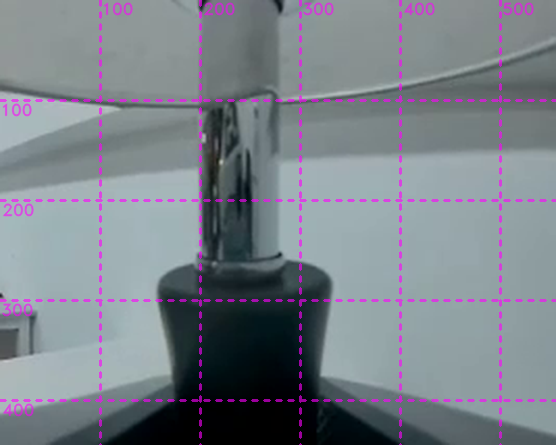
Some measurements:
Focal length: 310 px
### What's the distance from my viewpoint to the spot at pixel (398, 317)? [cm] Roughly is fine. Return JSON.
{"estimate_cm": 62}

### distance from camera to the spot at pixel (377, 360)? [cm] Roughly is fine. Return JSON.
{"estimate_cm": 63}

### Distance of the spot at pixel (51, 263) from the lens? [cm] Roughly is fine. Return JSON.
{"estimate_cm": 111}

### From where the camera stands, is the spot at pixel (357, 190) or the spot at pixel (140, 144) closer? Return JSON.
{"estimate": "spot at pixel (357, 190)"}

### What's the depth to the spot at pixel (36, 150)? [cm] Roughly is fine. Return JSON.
{"estimate_cm": 113}

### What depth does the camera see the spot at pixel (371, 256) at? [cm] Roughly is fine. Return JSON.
{"estimate_cm": 65}

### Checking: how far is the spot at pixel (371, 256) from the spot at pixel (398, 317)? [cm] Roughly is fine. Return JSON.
{"estimate_cm": 14}

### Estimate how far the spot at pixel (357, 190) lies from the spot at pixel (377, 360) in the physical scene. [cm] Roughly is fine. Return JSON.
{"estimate_cm": 37}

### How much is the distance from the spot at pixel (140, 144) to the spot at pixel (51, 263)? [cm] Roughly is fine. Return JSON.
{"estimate_cm": 66}

